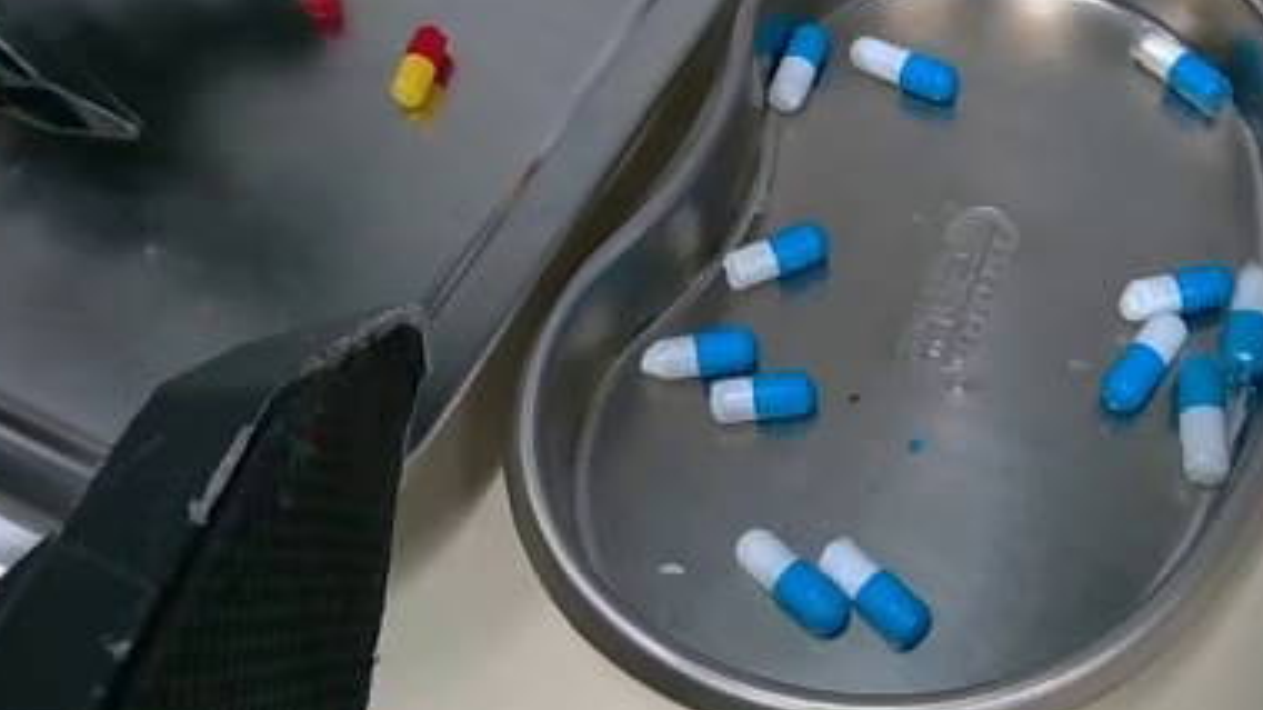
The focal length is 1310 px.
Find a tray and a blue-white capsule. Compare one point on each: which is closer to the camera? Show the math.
Tray: at (994, 221), depth ≈ 24.3 cm
Blue-white capsule: at (1134, 378), depth ≈ 21.4 cm
Depths: 21.4 < 24.3
Closer to the camera: blue-white capsule
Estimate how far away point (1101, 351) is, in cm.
22.4
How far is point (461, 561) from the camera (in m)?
0.207
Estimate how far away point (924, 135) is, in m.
0.255
